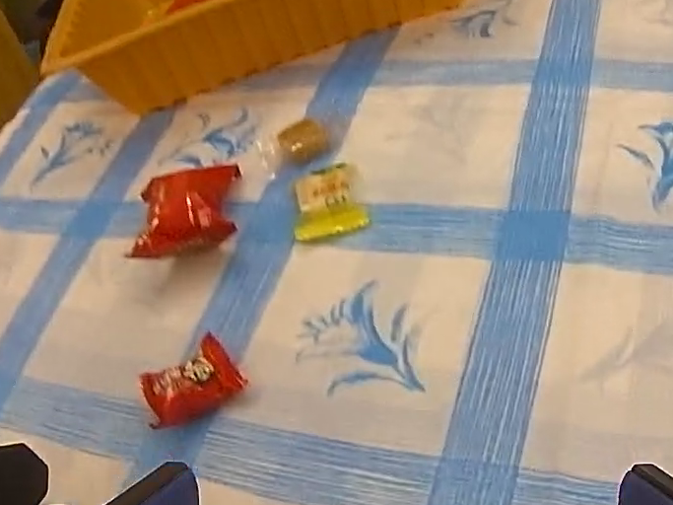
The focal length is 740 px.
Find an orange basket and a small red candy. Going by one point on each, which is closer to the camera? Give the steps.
Orange basket: at (311, 8), depth ≈ 39.0 cm
Small red candy: at (192, 382), depth ≈ 26.9 cm
Depths: 26.9 < 39.0
Closer to the camera: small red candy
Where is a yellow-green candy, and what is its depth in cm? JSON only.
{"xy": [328, 203], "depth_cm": 32.0}
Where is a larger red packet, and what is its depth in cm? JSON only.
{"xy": [183, 208], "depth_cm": 31.3}
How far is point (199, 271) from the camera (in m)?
0.33
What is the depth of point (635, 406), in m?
0.24
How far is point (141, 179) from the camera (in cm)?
38.5
